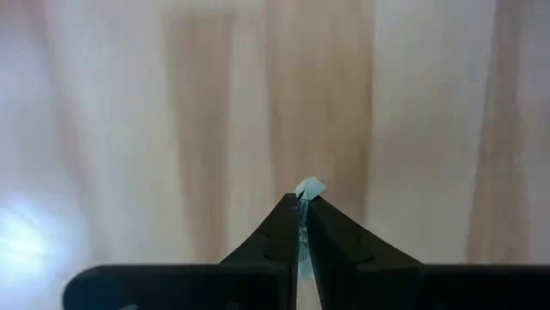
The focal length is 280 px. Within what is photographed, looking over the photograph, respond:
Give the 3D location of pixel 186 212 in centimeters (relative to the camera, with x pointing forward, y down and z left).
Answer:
(13.6, 2.6, 4.5)

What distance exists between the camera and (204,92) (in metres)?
0.12

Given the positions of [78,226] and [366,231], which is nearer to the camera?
[366,231]

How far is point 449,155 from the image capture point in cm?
11.8

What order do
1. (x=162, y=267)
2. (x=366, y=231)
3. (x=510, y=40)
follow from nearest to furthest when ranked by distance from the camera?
(x=162, y=267) < (x=366, y=231) < (x=510, y=40)

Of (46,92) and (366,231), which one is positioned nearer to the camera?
(366,231)

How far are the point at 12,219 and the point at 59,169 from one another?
0.04 m

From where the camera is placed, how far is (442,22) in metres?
0.10

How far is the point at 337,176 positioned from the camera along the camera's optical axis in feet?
0.41

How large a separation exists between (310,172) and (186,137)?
58 millimetres

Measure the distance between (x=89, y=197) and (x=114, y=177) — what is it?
0.061 ft

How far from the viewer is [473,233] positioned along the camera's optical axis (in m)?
0.12

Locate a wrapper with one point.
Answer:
[310, 187]

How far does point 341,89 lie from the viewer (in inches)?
4.53

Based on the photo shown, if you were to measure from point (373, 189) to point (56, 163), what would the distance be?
15.3 centimetres

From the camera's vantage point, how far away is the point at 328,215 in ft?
0.28

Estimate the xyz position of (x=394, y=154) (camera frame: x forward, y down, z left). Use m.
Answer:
(0.120, -0.002, -0.050)

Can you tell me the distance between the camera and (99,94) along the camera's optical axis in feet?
0.41
